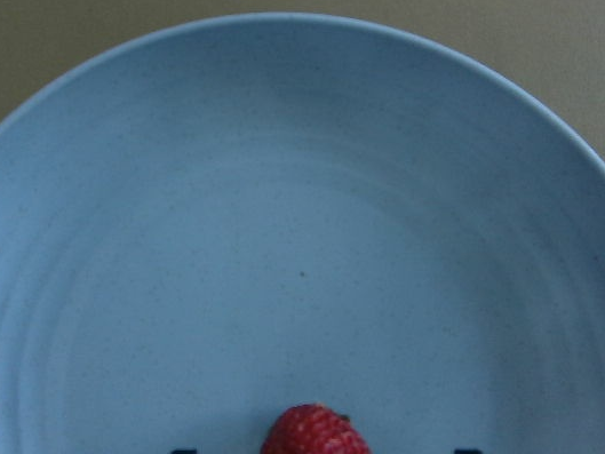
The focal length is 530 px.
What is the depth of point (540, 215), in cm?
15.4
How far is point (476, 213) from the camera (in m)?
0.161
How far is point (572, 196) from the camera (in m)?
0.148
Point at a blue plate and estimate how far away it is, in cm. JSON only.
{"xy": [249, 216], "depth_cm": 17.0}
